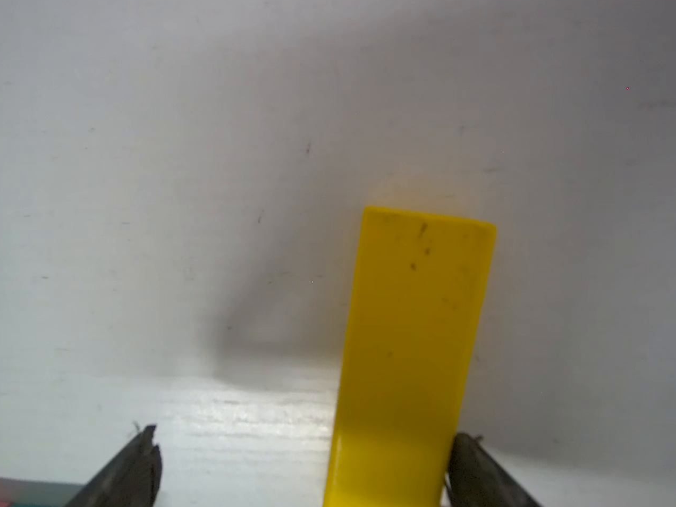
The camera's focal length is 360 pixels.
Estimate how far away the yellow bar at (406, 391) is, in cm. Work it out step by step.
Physical span ≈ 3.0 cm
Endpoints: (341, 382), (461, 400)
Apparent span = √((461 - 341)² + (400 - 382)²) = 121 px
Distance = focal length × physical span / apparent span = 360 × 3.0 / 121 = 8.9 cm
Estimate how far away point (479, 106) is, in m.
0.092
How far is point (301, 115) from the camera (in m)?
0.098
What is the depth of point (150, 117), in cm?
10.5
